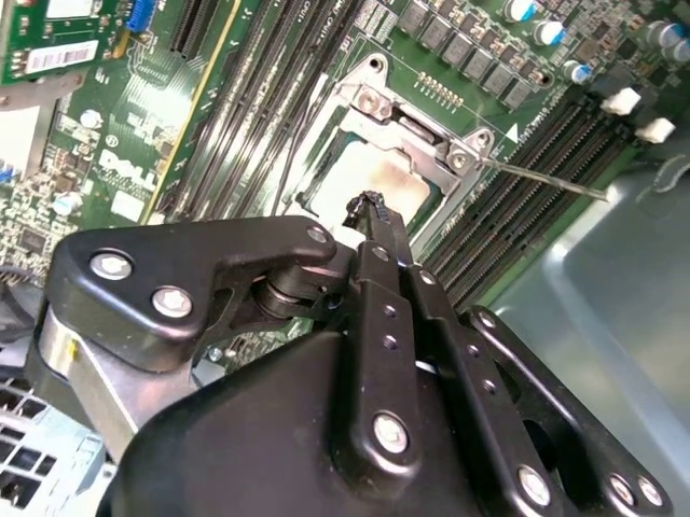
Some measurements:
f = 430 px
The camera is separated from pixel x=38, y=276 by 229 mm.
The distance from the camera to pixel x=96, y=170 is 198 mm.
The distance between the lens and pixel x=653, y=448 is 131 mm.
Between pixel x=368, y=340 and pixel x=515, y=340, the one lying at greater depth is pixel x=515, y=340.
